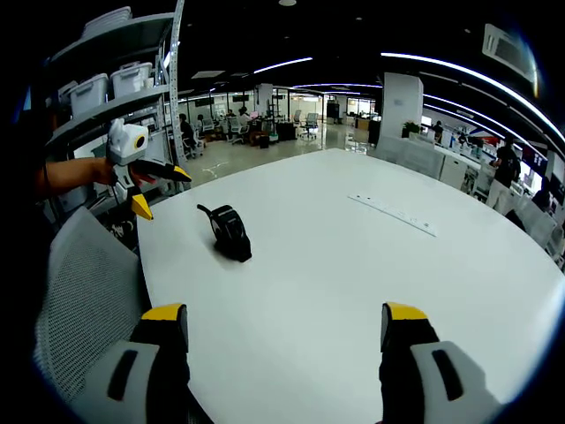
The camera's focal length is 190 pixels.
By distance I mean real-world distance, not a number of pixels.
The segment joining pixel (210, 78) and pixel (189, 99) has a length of 1092 millimeters.
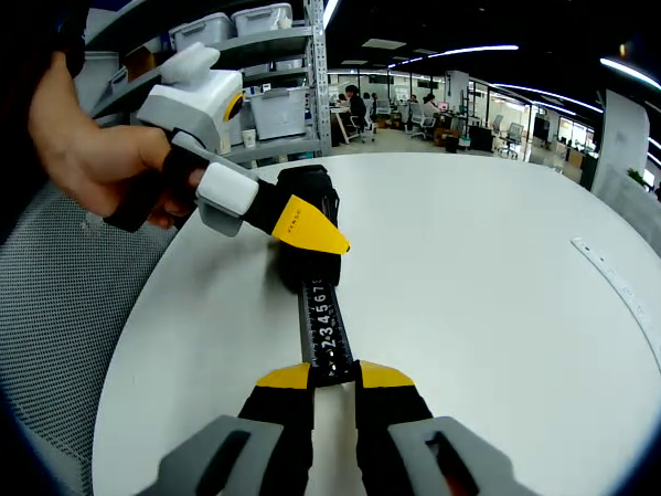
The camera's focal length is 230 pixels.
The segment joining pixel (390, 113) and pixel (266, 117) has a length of 5153 millimeters.
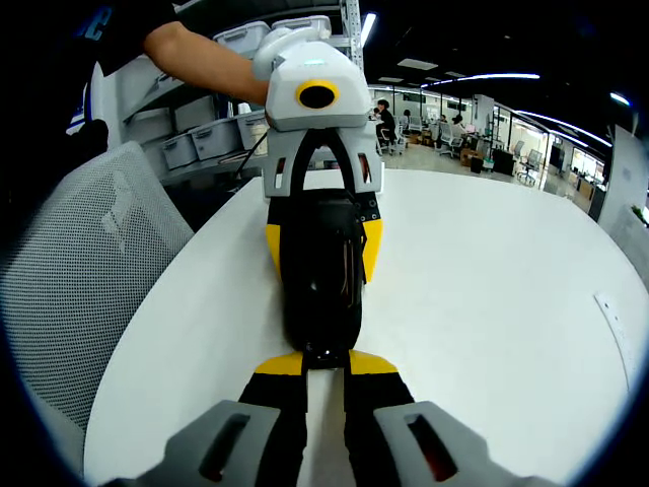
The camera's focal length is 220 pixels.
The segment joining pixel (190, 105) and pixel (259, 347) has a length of 2132 millimeters.
